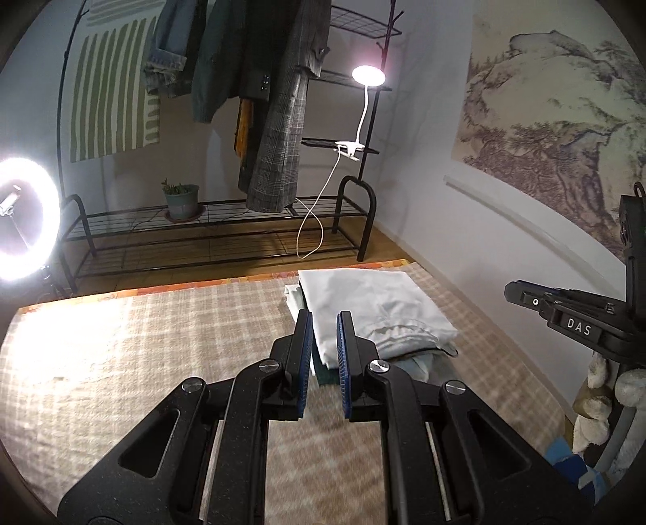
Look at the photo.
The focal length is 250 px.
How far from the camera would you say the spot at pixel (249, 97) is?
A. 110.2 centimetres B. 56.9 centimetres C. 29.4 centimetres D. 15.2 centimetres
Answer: B.
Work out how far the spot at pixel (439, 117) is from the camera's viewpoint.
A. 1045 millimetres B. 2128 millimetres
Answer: A.
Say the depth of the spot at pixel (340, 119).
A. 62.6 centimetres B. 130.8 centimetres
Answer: B.
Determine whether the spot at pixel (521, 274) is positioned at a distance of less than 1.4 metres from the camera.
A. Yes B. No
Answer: A.
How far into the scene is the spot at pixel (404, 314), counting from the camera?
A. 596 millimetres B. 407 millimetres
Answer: B.
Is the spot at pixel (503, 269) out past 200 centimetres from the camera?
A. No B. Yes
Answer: A.
